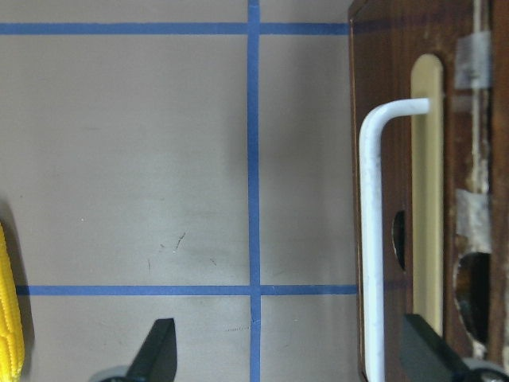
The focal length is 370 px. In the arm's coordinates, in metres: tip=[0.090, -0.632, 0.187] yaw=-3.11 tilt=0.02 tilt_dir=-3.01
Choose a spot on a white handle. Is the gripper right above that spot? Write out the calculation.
White handle: pixel (368, 238)
Spot straight below the gripper: (267, 230)
Error right in the image ≈ 0.046 m
Error up in the image ≈ 0.030 m, after correcting for the viewing angle (in raw pixels, the point is below the landing spot)
Image right, in the arm's axes = (cos(yaw), sin(yaw)) = (cos(-3.11), sin(-3.11)) = (-1.000, -0.032)
Image up, in the arm's axes = (-sin(yaw), cos(yaw)) = (0.032, -1.000)
Move = error right × image right + error up × image up = 0.046 × (-1.000, -0.032) + 0.030 × (0.032, -1.000) = (-0.045, -0.031) m
Target = tip + move = (0.090, -0.632) + (-0.045, -0.031) = (0.045, -0.663) m
Distance to move = √((-0.045)² + (-0.031)²) = 0.055 m
Lined up (within 0.02 m)? 0.055 ≥ 0.02, so no
